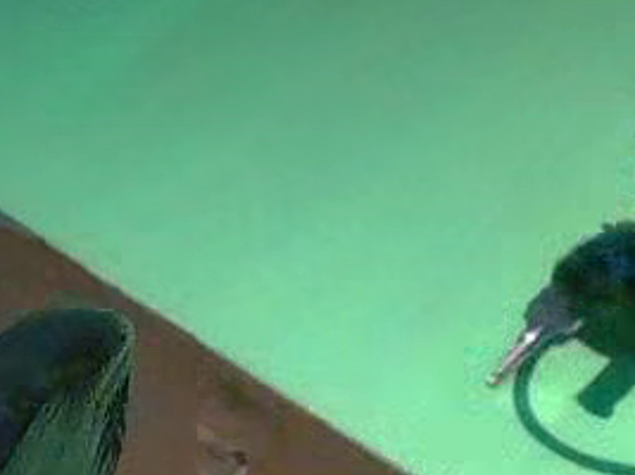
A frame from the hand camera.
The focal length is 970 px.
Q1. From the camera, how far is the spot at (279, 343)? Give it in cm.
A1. 38.6

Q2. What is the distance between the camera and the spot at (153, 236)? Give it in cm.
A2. 42.7

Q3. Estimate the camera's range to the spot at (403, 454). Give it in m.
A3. 0.351

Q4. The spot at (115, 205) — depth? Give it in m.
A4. 0.440

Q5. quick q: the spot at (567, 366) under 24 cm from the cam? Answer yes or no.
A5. no

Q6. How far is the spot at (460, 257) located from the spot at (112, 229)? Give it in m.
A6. 0.153

